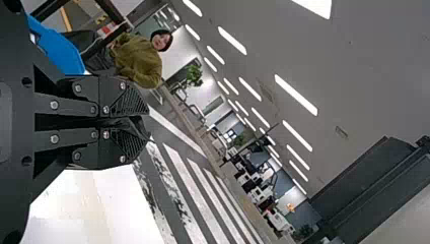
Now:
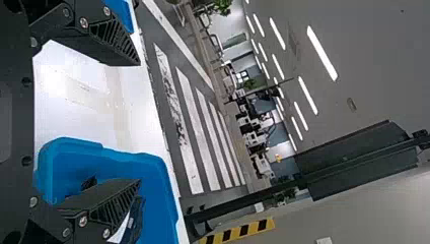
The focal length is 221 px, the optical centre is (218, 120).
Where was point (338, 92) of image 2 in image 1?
[323, 123]
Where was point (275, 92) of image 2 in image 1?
[265, 141]
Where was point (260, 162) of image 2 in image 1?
[274, 217]
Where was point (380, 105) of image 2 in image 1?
[368, 125]
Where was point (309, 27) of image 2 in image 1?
[276, 75]
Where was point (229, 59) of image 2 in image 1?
[213, 123]
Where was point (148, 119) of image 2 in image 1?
[134, 209]
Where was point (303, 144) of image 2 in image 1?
[311, 185]
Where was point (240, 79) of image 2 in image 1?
[229, 139]
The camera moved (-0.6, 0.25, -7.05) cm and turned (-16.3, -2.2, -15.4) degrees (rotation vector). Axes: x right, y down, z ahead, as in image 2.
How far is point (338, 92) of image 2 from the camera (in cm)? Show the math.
Same point in image 1: (323, 123)
Lens distortion: small
With the camera's turn undone = (323, 123) rotated by (16.3, 2.2, 15.4) degrees = (339, 90)
Disparity in y = 90 - 92 = -2 px, too small to triangulate
Depth by eye ~ 443.2 cm
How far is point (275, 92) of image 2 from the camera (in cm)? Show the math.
Same point in image 1: (265, 141)
Lens distortion: small
With the camera's turn undone = (265, 141) rotated by (16.3, 2.2, 15.4) degrees = (275, 91)
Disparity in y = 91 - 92 = -1 px, too small to triangulate
Depth by eye ~ 767.6 cm
